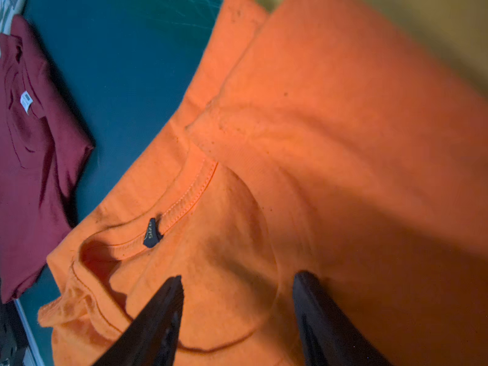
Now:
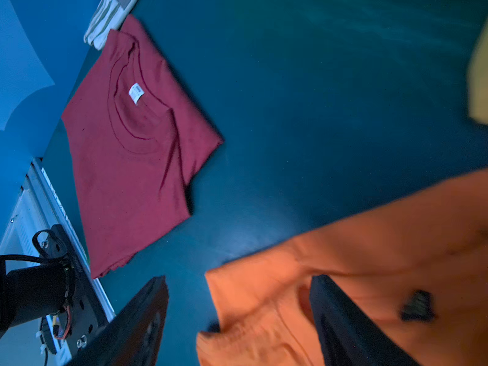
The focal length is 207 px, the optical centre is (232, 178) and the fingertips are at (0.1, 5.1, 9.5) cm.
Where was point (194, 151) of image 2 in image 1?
[64, 161]
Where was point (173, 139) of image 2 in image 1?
[47, 151]
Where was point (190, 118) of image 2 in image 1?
[59, 125]
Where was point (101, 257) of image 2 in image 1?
[8, 279]
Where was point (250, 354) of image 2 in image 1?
out of view
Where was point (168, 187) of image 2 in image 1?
[46, 202]
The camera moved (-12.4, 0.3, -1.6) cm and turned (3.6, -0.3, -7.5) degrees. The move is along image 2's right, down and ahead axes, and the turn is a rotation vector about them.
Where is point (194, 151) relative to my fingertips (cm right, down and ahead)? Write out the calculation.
In image 1: (64, 161)
Lens distortion: small
Without the rotation = (64, 161) rotated by (-3.6, 0.3, 7.5) degrees = (70, 153)
Parallax in x = 70 − 194 = -124 px
Pixels from centre = 70 − 232 = -162 px
Depth = (focal length × move right − pixels from centre × move ahead) / parallax = (207 × (-12.4) − (-162) × (-1.6)) / (-124) = (-2566.8 − 259.2) / (-124) = -2826 / (-124) = 22.8 cm
Right of the camera ≈ -4.2 cm
Down from the camera ≈ -2.7 cm
From the fingertips = (right, down, depth) − fingertips = (-4.2, -2.7, 22.8) − (0.1, 5.1, 9.5) = (-4.3, -7.8, 13.3) cm
Would closing now pinch that exact spot? no
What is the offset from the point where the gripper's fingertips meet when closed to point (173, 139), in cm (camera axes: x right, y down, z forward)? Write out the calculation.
In image 1: (47, 151)
Lens distortion: small
Without the rotation = (47, 151) rotated by (-3.6, 0.3, 7.5) degrees = (55, 141)
Parallax in x = 55 − 173 = -118 px
Pixels from centre = 55 − 232 = -177 px
Depth = (focal length × move right − pixels from centre × move ahead) / parallax = (207 × (-12.4) − (-177) × (-1.6)) / (-118) = (-2566.8 − 283.2) / (-118) = -2850 / (-118) = 24.2 cm
Right of the camera ≈ -6.9 cm
Down from the camera ≈ -4.2 cm
From the fingertips = (right, down, depth) − fingertips = (-6.9, -4.2, 24.2) − (0.1, 5.1, 9.5) = (-7.0, -9.3, 14.7) cm
Would closing now pinch that exact spot? no
